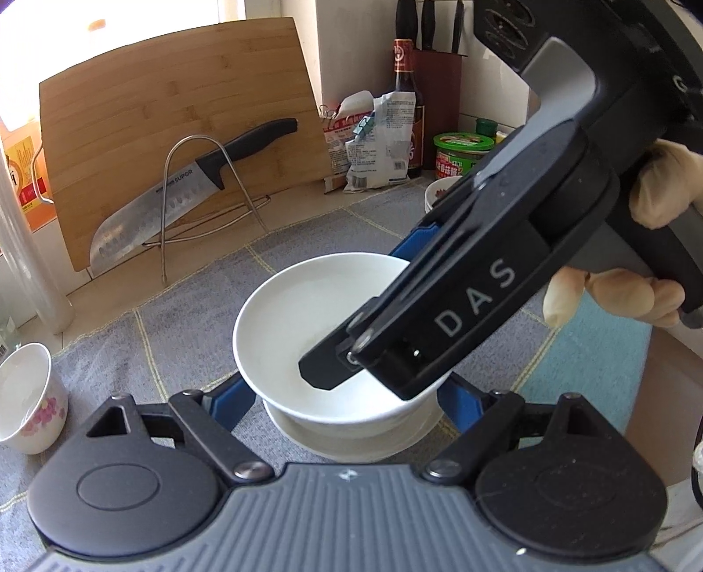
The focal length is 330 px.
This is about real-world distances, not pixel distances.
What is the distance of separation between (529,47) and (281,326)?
176mm

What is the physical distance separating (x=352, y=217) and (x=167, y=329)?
0.267 meters

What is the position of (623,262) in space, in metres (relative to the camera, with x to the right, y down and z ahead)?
(0.101, -0.012, 0.088)

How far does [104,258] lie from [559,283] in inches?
15.64

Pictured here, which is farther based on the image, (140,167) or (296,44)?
(296,44)

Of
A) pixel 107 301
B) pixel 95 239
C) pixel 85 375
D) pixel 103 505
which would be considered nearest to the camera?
pixel 103 505

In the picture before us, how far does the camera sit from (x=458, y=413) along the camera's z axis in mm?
118

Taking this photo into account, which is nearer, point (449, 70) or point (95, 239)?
point (95, 239)

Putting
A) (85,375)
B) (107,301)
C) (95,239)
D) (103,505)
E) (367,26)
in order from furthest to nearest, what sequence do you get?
(367,26)
(107,301)
(95,239)
(85,375)
(103,505)

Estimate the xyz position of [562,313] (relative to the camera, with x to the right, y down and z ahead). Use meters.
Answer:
(0.083, 0.007, 0.108)

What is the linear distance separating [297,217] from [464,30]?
1.570 feet

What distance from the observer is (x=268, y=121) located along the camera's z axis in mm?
354

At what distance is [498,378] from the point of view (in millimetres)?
230

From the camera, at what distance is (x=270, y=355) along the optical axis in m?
0.164

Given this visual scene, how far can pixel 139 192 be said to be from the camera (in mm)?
296

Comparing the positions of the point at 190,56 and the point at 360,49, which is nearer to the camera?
the point at 190,56

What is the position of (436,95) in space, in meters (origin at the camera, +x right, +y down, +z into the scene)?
(0.151, -0.345, 0.476)

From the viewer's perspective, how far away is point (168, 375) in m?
0.240

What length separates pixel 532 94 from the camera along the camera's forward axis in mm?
419

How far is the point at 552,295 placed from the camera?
0.366ft

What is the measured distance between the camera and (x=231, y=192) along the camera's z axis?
0.352 m

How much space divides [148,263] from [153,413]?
357mm

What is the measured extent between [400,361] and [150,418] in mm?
80
